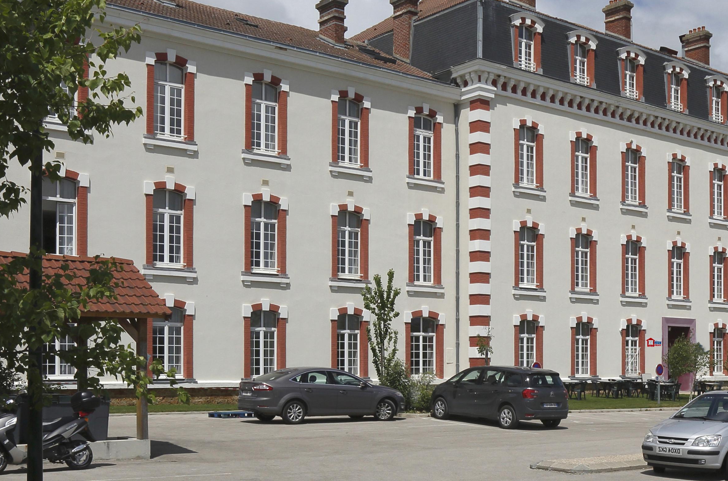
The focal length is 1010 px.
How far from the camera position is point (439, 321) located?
39058mm

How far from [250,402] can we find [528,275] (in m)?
16.2

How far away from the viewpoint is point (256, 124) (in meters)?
35.6

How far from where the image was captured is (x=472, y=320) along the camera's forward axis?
39.2 m

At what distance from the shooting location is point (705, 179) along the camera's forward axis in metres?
48.0

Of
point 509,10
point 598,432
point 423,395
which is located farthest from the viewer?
point 509,10

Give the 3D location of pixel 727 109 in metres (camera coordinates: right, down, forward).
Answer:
(18.30, -6.64, 49.76)

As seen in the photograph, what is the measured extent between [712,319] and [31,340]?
1801 inches

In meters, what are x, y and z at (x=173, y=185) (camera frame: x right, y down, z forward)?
(-6.01, -1.71, 33.68)

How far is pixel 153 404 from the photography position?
106 ft

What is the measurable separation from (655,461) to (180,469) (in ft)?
28.5

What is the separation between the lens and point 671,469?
18.6m

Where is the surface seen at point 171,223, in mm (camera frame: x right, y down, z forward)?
(-6103, -485, 33739)

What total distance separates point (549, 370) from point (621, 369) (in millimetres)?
12469

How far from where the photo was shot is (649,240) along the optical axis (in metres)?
45.4

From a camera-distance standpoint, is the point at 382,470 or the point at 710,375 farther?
the point at 710,375

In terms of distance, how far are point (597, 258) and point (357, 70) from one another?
45.1 feet

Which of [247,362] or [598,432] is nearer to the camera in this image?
[598,432]

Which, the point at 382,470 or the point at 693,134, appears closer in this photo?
the point at 382,470

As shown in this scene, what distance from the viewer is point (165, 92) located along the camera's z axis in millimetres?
33827

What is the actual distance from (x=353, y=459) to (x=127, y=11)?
59.9ft

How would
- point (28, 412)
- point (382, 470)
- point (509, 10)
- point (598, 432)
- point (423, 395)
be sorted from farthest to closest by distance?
point (509, 10), point (423, 395), point (598, 432), point (382, 470), point (28, 412)

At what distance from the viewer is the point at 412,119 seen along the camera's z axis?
3909 cm
